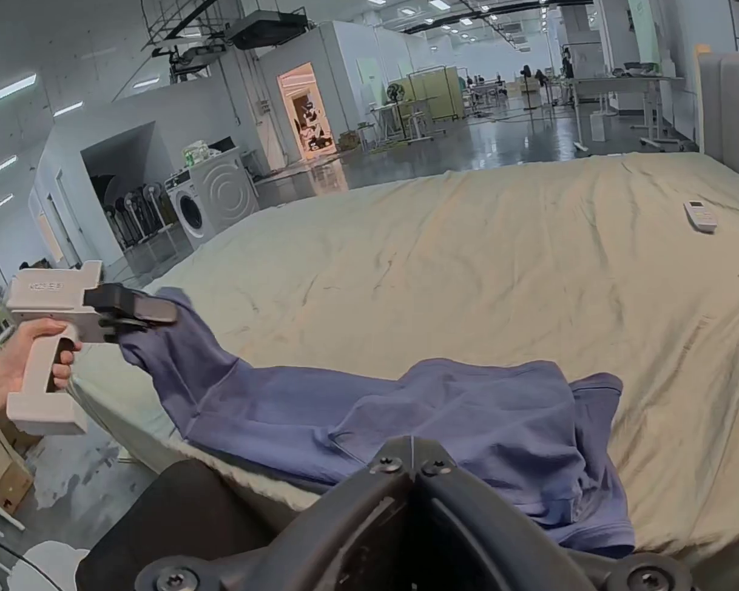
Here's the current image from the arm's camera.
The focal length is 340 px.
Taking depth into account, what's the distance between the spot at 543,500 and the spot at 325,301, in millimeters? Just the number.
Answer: 485
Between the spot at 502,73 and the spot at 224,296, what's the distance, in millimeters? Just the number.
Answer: 7544
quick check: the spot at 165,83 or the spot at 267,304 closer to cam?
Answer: spot at 267,304
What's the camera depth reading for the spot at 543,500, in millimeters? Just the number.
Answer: 190
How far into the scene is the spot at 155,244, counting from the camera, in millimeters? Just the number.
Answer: 5441
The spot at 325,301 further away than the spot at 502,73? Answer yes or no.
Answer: No.
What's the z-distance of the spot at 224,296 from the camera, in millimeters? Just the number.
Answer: 795
